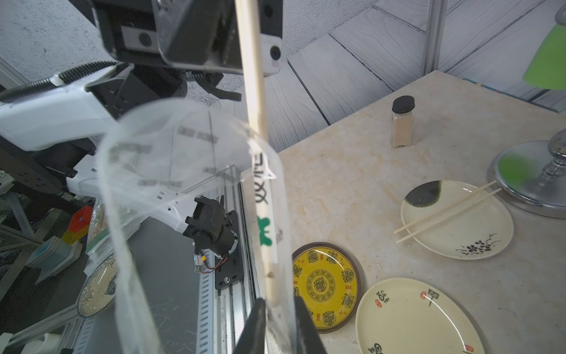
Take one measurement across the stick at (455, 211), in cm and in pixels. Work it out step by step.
Real size ≈ 19.5 cm
Endpoints: (396, 242), (500, 189)
Apparent size = √((500 − 396)² + (242 − 189)²) = 117 px
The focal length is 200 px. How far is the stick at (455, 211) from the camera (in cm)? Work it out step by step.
Depth = focal length × real size ÷ apparent size = 200 × 19.5 ÷ 117 = 33.3 cm
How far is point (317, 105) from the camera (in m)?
0.65
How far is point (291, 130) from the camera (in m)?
0.68
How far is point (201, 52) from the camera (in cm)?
10.0
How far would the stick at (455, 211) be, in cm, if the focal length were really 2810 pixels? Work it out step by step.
Depth = focal length × real size ÷ apparent size = 2810 × 19.5 ÷ 117 = 468.3 cm
